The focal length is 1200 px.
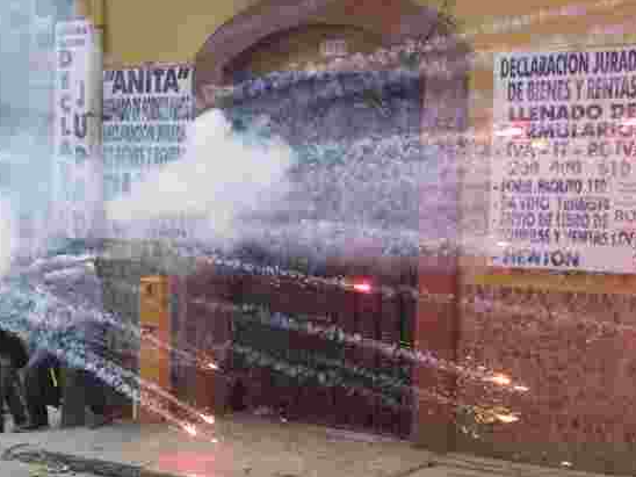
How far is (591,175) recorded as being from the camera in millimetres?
8277

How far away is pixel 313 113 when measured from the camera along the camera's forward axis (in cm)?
976

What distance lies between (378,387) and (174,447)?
171cm

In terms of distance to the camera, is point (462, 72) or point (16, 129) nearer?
point (462, 72)

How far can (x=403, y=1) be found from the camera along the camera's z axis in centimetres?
903

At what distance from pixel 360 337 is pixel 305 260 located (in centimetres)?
81

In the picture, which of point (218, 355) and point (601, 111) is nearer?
point (601, 111)

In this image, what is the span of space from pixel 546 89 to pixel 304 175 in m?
2.23

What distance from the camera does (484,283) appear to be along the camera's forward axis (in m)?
8.76

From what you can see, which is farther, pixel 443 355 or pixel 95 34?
pixel 95 34

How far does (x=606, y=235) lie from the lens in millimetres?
8244

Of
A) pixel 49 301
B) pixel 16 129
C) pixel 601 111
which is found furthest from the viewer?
pixel 16 129

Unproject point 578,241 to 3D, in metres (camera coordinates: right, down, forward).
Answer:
(1.77, 0.02, 8.34)

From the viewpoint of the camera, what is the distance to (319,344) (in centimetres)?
988

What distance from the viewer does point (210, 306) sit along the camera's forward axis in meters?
10.3

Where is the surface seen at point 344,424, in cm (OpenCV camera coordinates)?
(21, 151, 983)

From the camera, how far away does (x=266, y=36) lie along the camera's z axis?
9.72 meters

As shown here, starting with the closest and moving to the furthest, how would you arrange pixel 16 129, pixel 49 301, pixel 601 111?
pixel 601 111 → pixel 49 301 → pixel 16 129

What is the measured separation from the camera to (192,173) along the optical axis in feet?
32.7

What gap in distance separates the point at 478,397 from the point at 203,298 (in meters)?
2.65

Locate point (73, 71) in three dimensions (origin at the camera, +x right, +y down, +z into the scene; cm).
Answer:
(-221, -151, 1069)

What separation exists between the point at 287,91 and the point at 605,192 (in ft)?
9.42

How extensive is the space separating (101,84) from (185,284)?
2.02 meters
